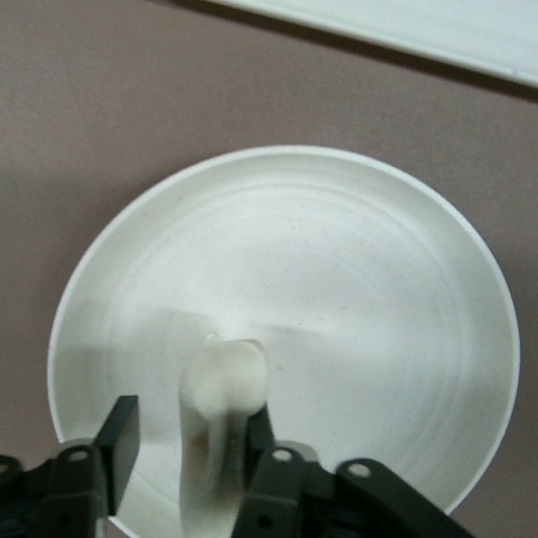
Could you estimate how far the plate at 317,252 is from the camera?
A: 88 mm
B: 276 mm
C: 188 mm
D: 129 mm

C

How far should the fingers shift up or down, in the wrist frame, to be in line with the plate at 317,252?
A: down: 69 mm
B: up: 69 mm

B

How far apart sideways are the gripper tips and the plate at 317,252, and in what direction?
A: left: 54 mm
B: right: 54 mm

B

